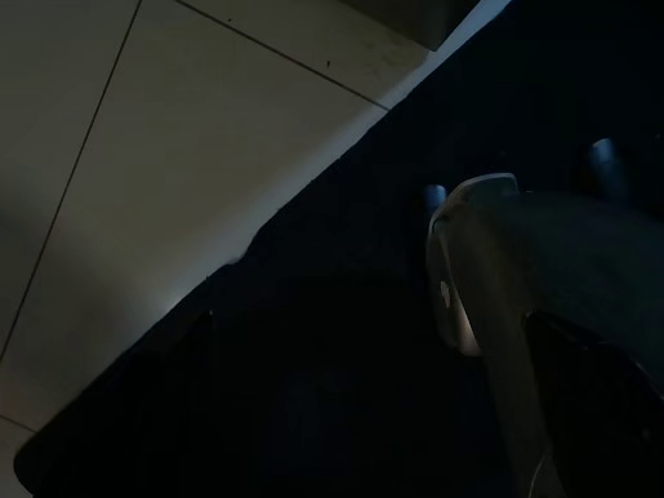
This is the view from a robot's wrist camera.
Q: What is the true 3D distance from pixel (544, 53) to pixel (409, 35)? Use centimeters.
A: About 14.9 cm apart.
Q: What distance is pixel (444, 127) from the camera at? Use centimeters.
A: I'd say 59.4 cm.
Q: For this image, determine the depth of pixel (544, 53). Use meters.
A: It's about 0.569 m away.
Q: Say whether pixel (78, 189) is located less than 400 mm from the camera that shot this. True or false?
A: false
